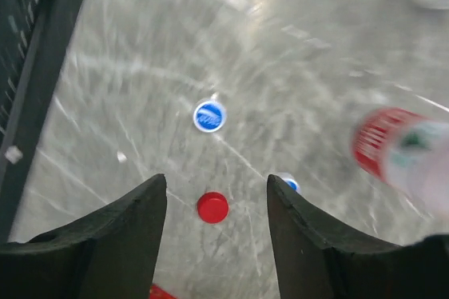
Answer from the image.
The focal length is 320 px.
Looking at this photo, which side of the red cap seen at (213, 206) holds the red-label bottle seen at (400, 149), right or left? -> right
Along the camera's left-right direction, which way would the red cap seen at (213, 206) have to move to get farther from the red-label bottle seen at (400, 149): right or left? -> left
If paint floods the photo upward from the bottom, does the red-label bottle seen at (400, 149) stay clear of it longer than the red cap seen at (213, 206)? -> yes
